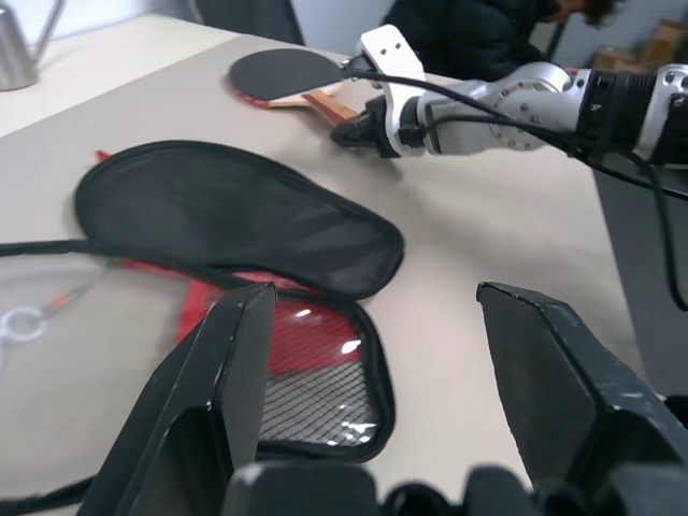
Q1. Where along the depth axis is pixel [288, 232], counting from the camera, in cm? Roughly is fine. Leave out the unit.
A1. 34

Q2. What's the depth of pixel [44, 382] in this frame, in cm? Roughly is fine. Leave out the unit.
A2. 23

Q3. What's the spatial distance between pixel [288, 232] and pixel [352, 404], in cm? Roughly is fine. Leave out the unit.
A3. 15

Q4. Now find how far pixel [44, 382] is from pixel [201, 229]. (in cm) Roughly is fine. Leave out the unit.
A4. 15

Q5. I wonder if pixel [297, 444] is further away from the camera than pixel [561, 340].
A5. yep

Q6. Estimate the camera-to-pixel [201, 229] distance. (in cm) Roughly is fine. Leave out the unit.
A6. 33

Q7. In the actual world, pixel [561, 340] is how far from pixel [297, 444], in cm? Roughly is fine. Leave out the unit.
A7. 17

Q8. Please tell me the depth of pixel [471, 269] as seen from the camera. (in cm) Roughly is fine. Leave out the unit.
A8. 34

